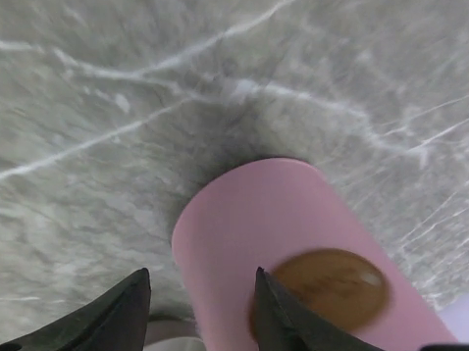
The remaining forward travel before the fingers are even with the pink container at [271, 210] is 4 cm.
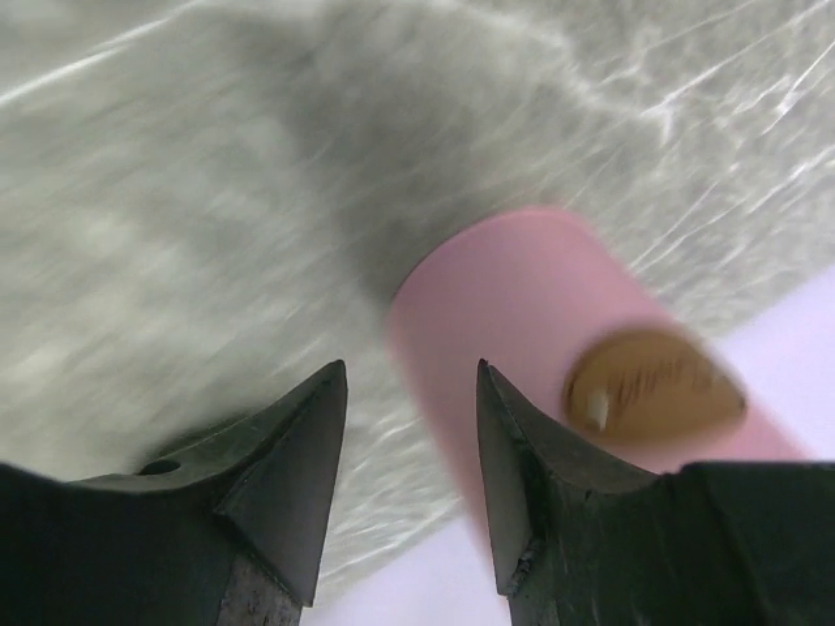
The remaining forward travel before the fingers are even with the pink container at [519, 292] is 3 cm.
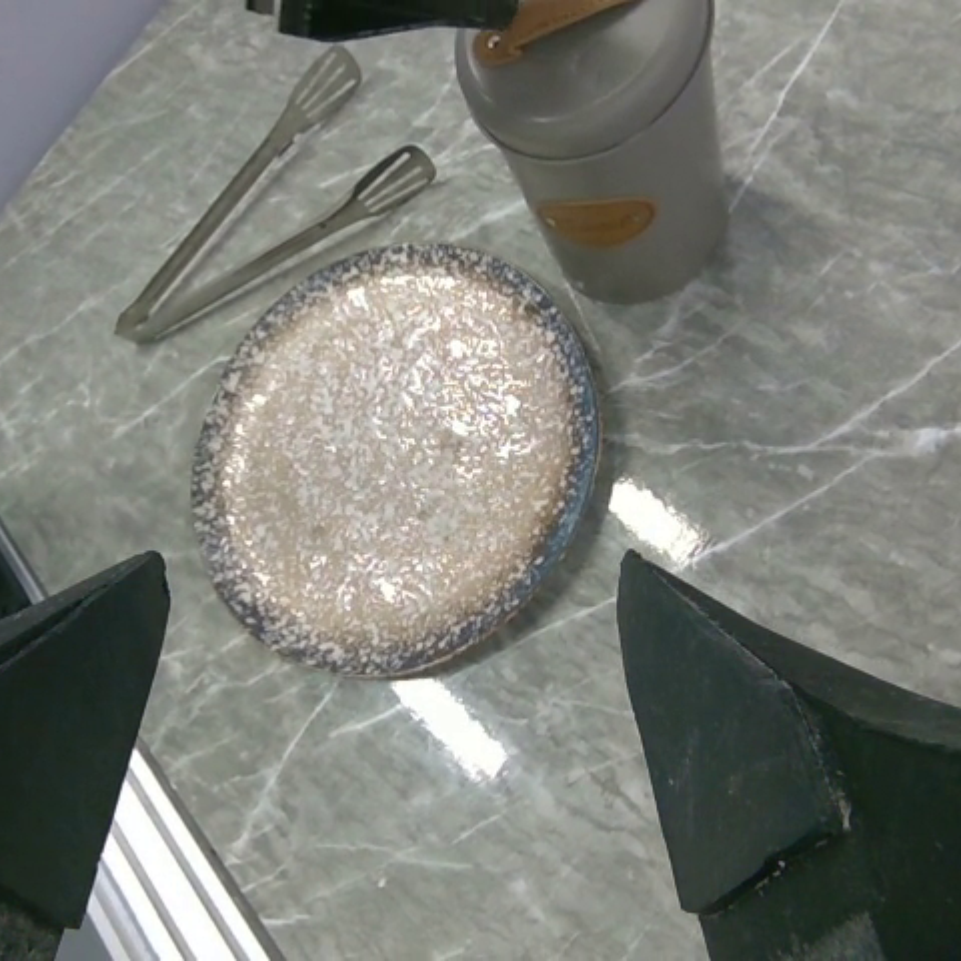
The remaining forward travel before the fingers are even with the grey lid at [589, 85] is 24 cm.
